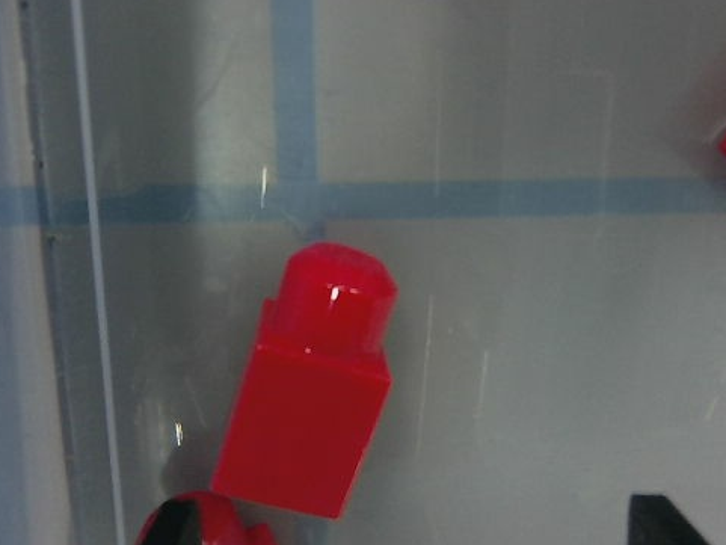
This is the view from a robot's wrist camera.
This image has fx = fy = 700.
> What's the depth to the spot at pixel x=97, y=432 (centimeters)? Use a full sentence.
The z-distance from the camera to the spot at pixel x=97, y=432 is 19.0 cm.
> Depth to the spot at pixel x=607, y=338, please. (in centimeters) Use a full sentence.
The spot at pixel x=607, y=338 has a depth from the camera of 19.7 cm.
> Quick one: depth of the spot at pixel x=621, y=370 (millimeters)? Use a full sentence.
The spot at pixel x=621, y=370 has a depth from the camera of 200 mm.
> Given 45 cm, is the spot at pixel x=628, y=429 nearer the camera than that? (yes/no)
yes
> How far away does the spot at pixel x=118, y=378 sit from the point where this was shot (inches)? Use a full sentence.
The distance between the lens and the spot at pixel x=118, y=378 is 7.3 in.
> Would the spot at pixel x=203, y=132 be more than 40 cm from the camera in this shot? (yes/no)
no
